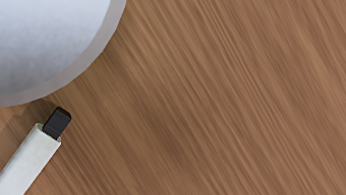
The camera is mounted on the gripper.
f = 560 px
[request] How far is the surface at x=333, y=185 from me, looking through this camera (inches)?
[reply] 11.3 in, roughly.
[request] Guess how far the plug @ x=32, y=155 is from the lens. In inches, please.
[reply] 9.7 in, roughly.
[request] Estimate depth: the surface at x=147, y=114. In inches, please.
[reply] Around 10.2 in.
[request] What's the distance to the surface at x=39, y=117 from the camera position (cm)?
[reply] Close to 25.1 cm.
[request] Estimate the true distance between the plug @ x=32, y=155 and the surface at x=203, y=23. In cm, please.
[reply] Estimated: 9.6 cm.
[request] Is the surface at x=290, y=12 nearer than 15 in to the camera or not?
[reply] Yes
